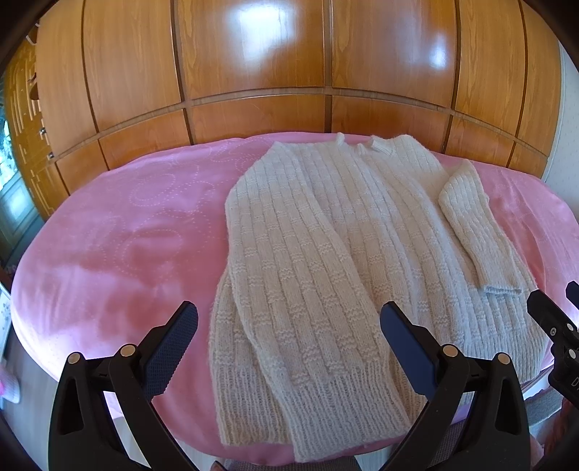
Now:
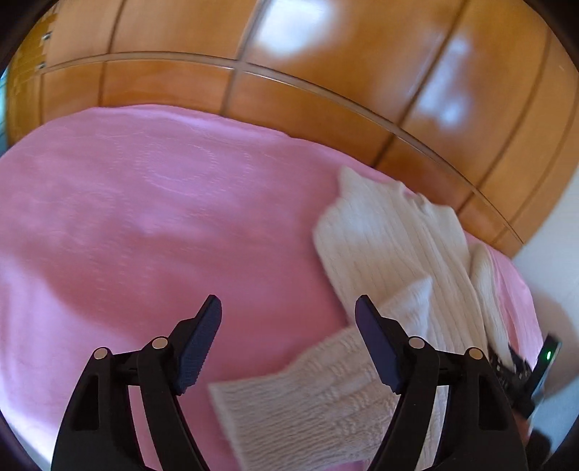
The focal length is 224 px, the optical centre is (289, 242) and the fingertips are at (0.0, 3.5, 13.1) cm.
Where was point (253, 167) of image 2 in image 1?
[200, 172]
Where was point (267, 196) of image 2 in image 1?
[204, 187]
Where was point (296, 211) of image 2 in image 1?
[223, 190]
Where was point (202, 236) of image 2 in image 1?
[159, 223]
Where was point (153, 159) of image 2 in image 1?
[138, 192]
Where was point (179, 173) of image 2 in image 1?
[152, 194]
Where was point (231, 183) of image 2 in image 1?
[183, 188]
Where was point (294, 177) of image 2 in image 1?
[229, 168]
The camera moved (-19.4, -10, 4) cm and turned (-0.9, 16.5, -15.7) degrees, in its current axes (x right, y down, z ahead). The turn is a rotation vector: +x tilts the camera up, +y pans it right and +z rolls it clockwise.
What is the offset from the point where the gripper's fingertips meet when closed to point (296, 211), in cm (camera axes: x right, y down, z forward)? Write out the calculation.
In image 1: (223, 190)
Lens distortion: small
Corrected for the turn = (223, 190) rotated by (0.9, -16.5, 15.7) degrees = (165, 152)
Parallax in x = 165 - 296 = -131 px
Pixels from centre = 165 - 289 = -124 px
Depth = (focal length · move right - pixels from centre · move ahead) / parallax = (224 · (-19.4) - (-124) · 4) / (-131) = (-4345.6 - (-496)) / (-131) = -3849.6 / (-131) = 29.4 cm
Right of the camera = (x - centre x) · depth / focal length = (296 - 289) · 29.4 / 224 = 0.9 cm
Down from the camera = (y - centre y) · depth / focal length = (211 - 242) · 29.4 / 224 = -4.1 cm
From the fingertips = (right, down, depth) - fingertips = (0.9, -4.1, 29.4) - (0.0, 3.5, 13.1) = (0.9, -7.6, 16.3) cm
Between the fingers? no
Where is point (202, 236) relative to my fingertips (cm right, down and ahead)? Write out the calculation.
In image 1: (159, 223)
Lens distortion: too large to triangulate
Estimated depth ≈ 21.1 cm
Right of the camera ≈ -8.7 cm
Down from the camera ≈ -0.7 cm
From the fingertips = (right, down, depth) - fingertips = (-8.7, -0.7, 21.1) - (0.0, 3.5, 13.1) = (-8.7, -4.2, 8.0) cm
Between the fingers? no
